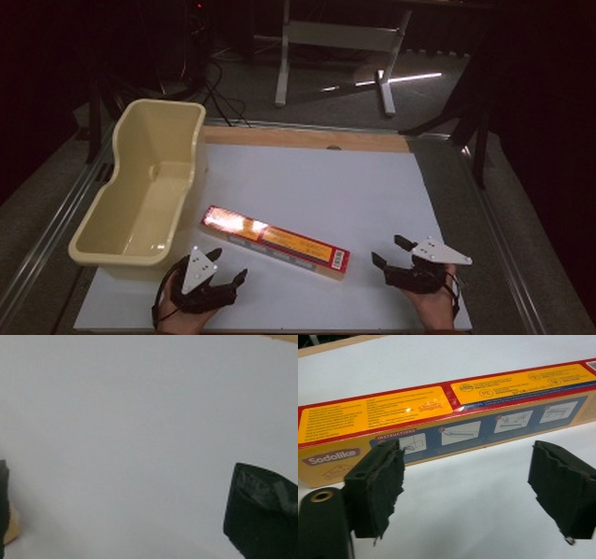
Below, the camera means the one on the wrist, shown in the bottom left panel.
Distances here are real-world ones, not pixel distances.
As the crow flies, the spot at (149, 535) to the spot at (265, 360) is ten inches.
Along the camera's viewing axis, the spot at (149, 535) is eight inches out.
The distance from the camera to the spot at (265, 360) is fifteen inches.
The image puts the spot at (52, 477) at a depth of nine inches.
